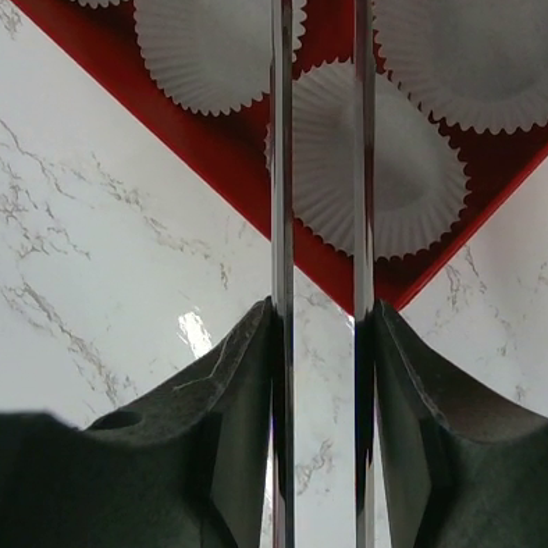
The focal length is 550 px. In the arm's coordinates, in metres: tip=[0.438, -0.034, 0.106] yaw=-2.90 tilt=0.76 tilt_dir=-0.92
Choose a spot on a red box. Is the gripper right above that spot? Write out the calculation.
Red box: pixel (223, 148)
Going straight down, the gripper lands at: (379, 267)
Offset right in the picture ≈ -0.062 m
Offset up in the picture ≈ 0.044 m
Picture right, in the arm's axes = (cos(yaw), sin(yaw)) = (cos(-2.90), sin(-2.90)) = (-0.971, -0.239)
Picture up, in the arm's axes = (-sin(yaw), cos(yaw)) = (0.239, -0.971)
Move = offset right × picture right + offset up × picture up = -0.062 × (-0.971, -0.239) + 0.044 × (0.239, -0.971) = (0.071, -0.028) m
New position = tip + move = (0.438, -0.034) + (0.071, -0.028) = (0.509, -0.062) m
Length of the move = √(0.071² + (-0.028)²) = 0.076 m
Lined up (within 0.02 m)? 0.076 ≥ 0.02, so no
